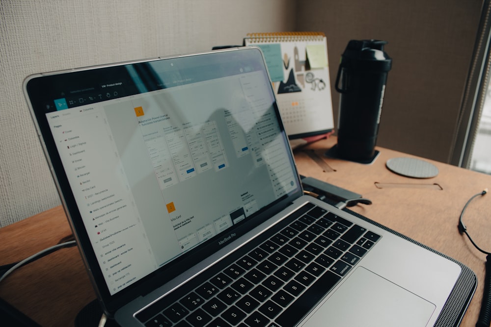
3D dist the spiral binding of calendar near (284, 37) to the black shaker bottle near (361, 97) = 0.188 meters
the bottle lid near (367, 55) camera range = 0.809 meters
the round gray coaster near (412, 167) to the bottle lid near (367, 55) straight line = 0.217 meters
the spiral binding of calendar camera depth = 0.888 meters
